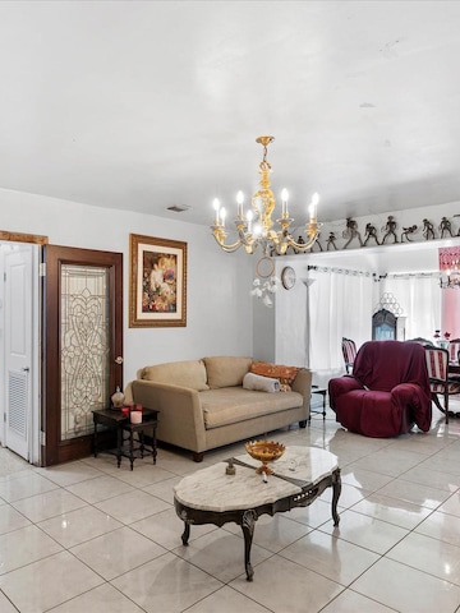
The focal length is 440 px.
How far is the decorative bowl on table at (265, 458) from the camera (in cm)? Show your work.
Edge pixels: (245, 449), (285, 449)
Actual size ≈ 25.6 cm
Apparent size = 285 - 245 = 40 px
Depth = focal length × actual size / apparent size = 440 × 25.6 / 40 = 281.6 cm
